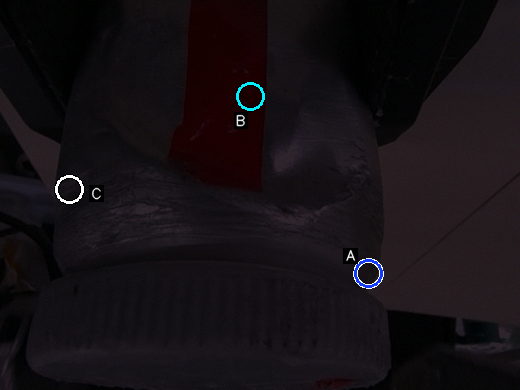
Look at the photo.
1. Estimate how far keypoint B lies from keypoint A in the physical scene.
I get 30 mm.
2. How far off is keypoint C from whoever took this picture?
Around 64 mm.
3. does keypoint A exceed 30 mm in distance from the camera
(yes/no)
Yes
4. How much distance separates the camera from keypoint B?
Somewhere near 62 mm.
